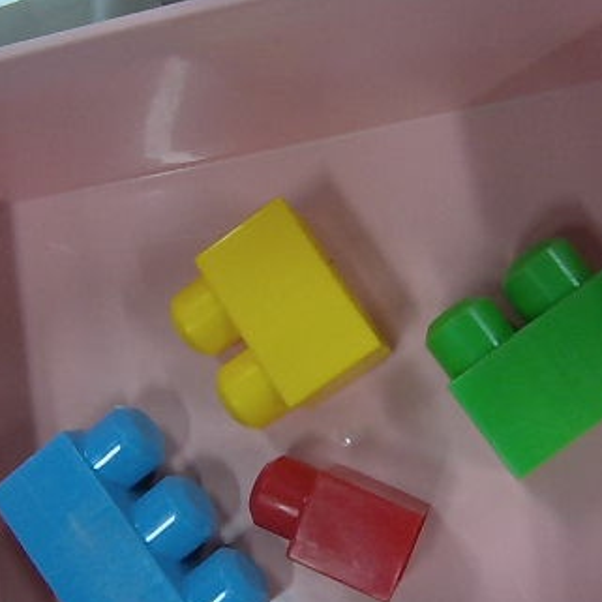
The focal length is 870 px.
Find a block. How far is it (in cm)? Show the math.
Location: (267, 291)
Edge pixels: (217, 242), (320, 396)
Size in the image = √((320 - 217)² + (396 - 242)²) = 185 px
True size ≈ 6.4 cm
Distance = focal length × true size / size in the image = 870 × 6.4 / 185 = 30.1 cm
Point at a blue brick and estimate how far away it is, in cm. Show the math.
Location: (113, 554)
Edge pixels: (61, 601), (207, 499)
Size in the image = √((207 - 61)² + (601 - 499)²) = 178 px
True size ≈ 6.1 cm
Distance = focal length × true size / size in the image = 870 × 6.1 / 178 = 29.8 cm
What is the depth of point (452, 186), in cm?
31.7
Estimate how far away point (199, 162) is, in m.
0.335
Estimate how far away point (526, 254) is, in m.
0.311
